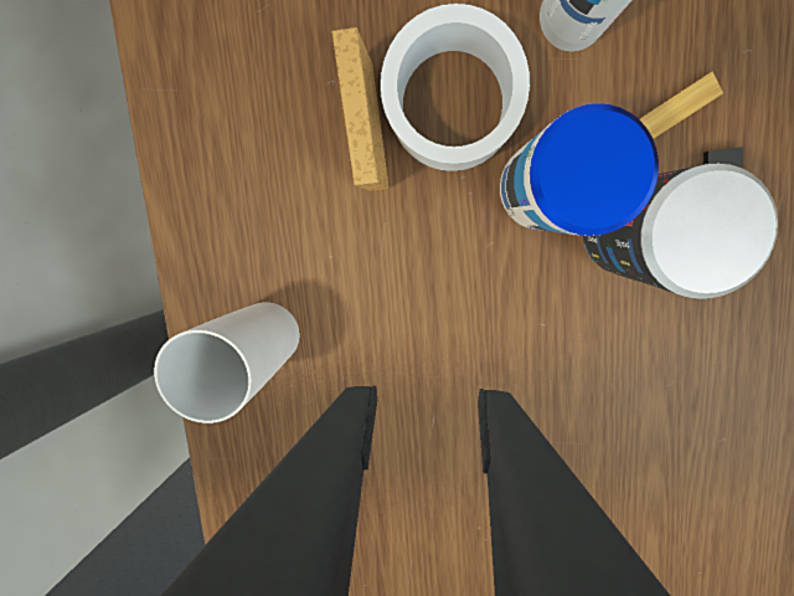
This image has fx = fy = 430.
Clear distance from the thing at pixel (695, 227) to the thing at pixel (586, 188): 0.007 meters
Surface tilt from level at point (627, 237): 90 deg
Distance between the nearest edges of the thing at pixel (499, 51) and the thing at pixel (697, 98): 0.083 meters
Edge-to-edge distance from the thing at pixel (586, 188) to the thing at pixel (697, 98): 0.041 meters
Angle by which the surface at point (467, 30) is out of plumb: 0 deg
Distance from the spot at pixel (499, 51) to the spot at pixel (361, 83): 0.095 meters
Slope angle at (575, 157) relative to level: 0 deg
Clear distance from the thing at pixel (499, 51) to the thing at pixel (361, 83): 0.008 meters
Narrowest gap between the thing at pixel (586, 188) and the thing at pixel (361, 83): 0.087 meters
